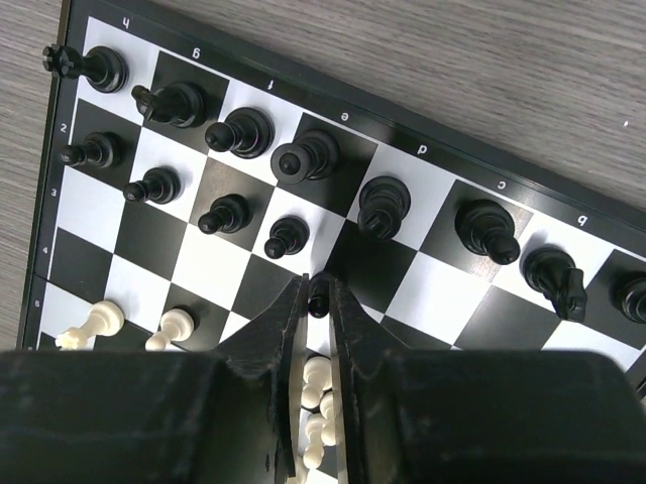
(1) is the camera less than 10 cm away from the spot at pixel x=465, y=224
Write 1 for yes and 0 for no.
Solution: 0
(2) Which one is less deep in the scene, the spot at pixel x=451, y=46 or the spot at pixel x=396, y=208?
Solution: spot at pixel x=396, y=208
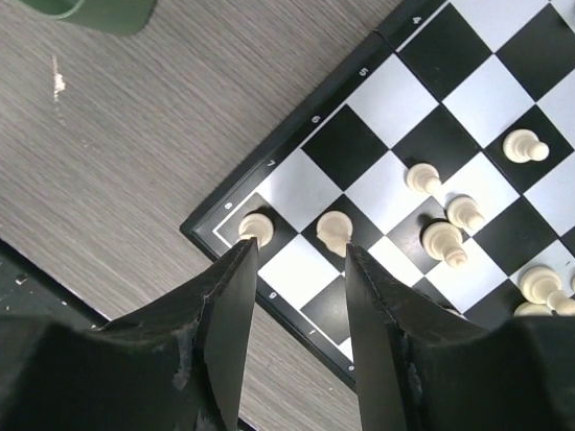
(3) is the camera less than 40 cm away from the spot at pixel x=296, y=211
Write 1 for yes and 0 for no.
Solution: 1
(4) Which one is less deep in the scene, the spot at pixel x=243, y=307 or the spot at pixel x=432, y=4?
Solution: spot at pixel x=243, y=307
